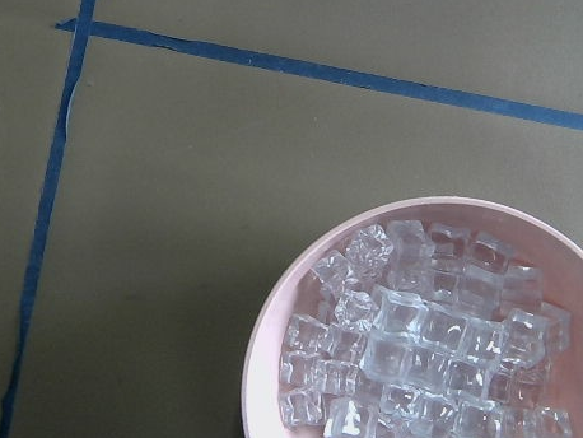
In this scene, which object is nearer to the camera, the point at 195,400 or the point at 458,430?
the point at 458,430

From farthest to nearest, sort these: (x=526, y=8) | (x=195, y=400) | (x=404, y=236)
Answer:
1. (x=195, y=400)
2. (x=526, y=8)
3. (x=404, y=236)

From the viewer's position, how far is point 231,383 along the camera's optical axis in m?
0.403

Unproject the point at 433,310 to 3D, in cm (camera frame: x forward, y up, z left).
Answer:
(33.8, -5.2, -8.2)

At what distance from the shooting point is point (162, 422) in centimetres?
40.9

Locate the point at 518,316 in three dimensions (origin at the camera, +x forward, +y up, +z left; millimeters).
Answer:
(331, -55, -129)

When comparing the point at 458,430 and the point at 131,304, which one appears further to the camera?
the point at 131,304

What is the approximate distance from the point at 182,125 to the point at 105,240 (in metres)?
0.093

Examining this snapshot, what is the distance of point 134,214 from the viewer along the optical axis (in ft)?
1.317

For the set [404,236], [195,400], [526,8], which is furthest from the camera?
[195,400]

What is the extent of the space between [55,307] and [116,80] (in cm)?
15.8

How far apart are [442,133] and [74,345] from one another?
0.934 feet

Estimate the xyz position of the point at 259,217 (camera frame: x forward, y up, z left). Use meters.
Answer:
(0.394, 0.001, 0.022)

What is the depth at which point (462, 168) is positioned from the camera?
38.2cm

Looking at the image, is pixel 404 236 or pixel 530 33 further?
pixel 530 33

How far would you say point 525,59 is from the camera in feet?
1.222

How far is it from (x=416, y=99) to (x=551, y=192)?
10.7 cm

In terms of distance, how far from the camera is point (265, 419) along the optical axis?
0.324m

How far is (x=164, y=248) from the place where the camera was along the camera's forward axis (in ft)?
1.316

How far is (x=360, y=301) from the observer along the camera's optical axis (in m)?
0.342

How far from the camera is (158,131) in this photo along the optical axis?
396 millimetres

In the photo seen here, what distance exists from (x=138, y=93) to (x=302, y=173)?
0.402 feet

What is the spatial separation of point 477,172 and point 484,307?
0.308 feet
